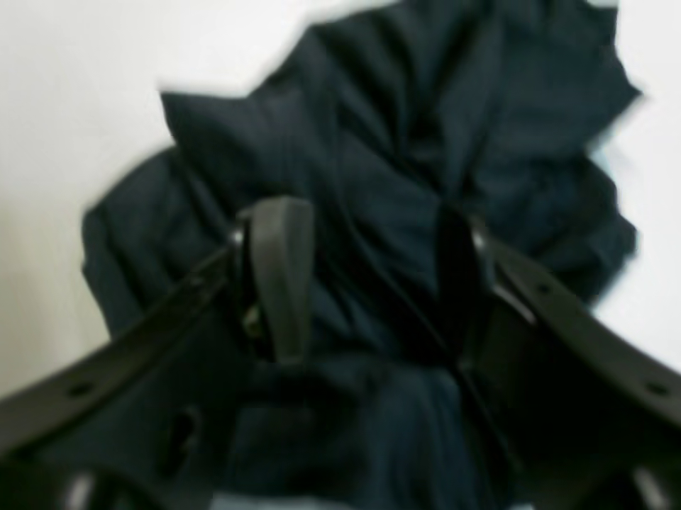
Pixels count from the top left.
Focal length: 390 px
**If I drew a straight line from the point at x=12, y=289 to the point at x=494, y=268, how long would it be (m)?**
0.245 meters.

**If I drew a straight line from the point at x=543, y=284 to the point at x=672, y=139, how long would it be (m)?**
0.238 meters.

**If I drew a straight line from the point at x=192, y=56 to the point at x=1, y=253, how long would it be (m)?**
0.159 meters.

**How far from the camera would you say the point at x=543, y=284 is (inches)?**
3.0 inches.

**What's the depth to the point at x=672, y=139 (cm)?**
22.6 centimeters.

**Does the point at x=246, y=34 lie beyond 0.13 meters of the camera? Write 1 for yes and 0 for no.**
1

